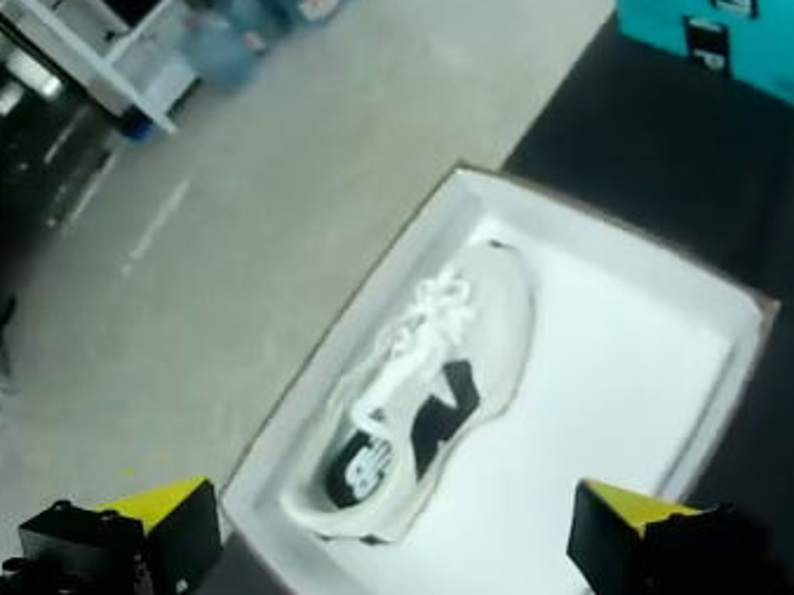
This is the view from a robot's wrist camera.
### How far away does the teal shoebox sit from the point where this was shot?
(A) 18.5 centimeters (B) 38.1 centimeters
B

### Quick check: width of the shoe at (440, 370)?
(A) 34.2 centimeters (B) 18.5 centimeters (C) 10.0 centimeters
C

